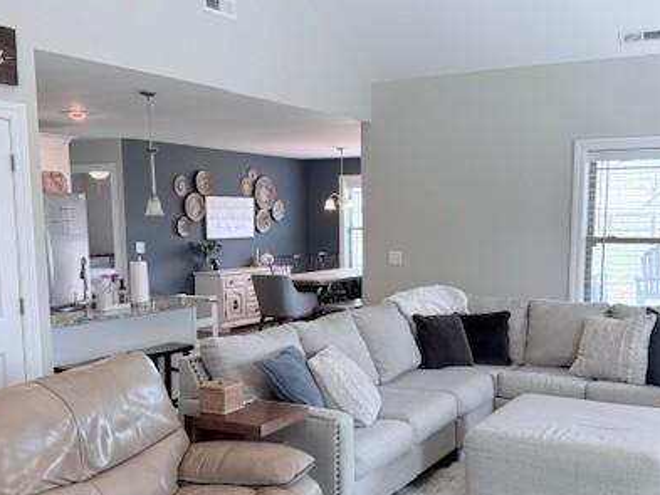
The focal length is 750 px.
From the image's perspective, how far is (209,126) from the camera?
25.8 feet

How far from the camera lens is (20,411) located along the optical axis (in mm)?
2459

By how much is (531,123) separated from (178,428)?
14.1 ft

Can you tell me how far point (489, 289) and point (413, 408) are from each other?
2.67 metres

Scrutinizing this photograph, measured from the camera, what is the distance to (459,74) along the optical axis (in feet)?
21.4

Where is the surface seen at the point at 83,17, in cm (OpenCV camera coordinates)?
(-130, -121, 419)

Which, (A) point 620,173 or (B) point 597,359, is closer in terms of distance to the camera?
(B) point 597,359

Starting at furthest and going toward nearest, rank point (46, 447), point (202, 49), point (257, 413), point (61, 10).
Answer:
point (202, 49)
point (61, 10)
point (257, 413)
point (46, 447)

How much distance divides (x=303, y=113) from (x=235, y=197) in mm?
4822

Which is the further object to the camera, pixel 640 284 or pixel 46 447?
pixel 640 284

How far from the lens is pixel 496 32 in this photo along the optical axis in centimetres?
589

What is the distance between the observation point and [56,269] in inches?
267

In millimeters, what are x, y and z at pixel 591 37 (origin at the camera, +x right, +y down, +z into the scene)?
(1985, -1583, 5679)

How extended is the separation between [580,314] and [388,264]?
226 cm

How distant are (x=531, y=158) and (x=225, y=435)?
407cm

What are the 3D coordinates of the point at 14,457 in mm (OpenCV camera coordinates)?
(-979, 655, 2363)

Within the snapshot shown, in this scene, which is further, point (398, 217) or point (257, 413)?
point (398, 217)

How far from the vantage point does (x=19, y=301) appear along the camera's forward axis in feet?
12.8

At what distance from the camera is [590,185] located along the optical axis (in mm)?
5987

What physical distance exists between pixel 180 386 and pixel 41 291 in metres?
0.97

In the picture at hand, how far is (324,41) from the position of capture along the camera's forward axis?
20.4 feet

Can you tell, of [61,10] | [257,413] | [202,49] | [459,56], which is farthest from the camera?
[459,56]

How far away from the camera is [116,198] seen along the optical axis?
9537mm
